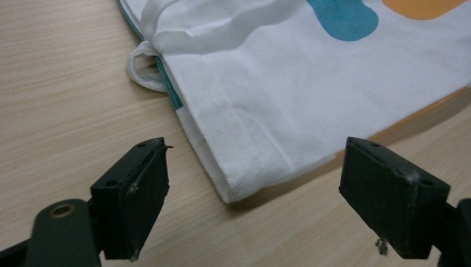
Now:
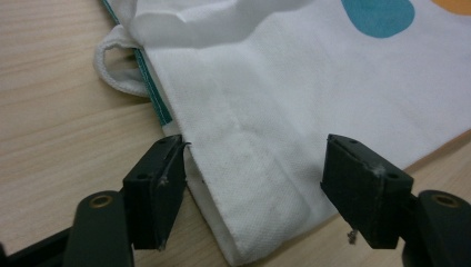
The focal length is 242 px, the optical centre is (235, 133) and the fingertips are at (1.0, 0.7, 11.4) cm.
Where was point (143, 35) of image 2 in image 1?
[161, 46]
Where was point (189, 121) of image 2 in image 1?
[194, 102]
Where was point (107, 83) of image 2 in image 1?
[136, 82]
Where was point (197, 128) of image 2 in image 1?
[200, 106]
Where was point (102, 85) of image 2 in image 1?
[132, 83]
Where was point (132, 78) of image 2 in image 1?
[155, 79]
